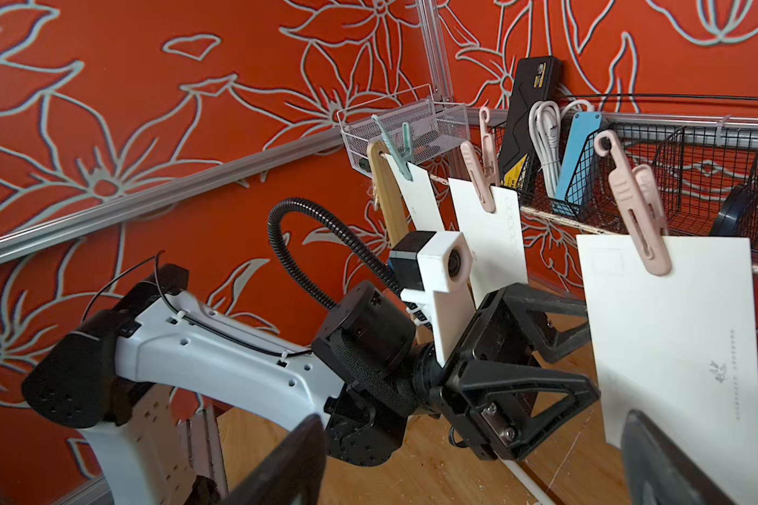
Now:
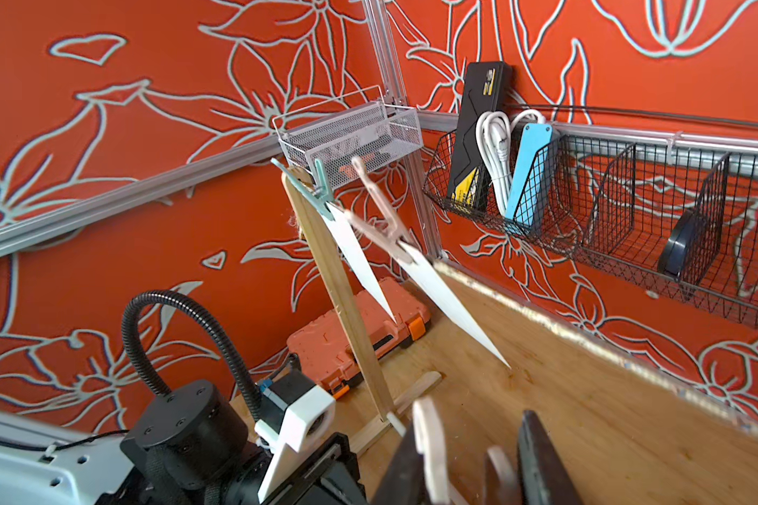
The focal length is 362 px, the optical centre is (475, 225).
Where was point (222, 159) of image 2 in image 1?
[291, 147]
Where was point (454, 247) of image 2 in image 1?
hidden
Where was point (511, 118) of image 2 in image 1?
[561, 107]
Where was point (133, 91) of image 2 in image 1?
[224, 84]
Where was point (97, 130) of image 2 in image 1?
[194, 118]
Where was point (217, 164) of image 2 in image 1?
[288, 152]
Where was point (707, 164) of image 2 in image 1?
[756, 144]
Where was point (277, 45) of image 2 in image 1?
[343, 46]
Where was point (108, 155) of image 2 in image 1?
[201, 140]
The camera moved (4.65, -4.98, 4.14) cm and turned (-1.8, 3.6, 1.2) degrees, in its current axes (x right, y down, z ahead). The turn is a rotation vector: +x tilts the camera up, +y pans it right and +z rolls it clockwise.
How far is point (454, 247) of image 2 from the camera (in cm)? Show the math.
Same point in image 1: hidden, so can't triangulate
Depth ~ 103.5 cm
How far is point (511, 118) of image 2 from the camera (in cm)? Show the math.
Same point in image 1: (561, 107)
Lens distortion: small, but non-square pixels can throw off triangulation
Depth ~ 65.3 cm
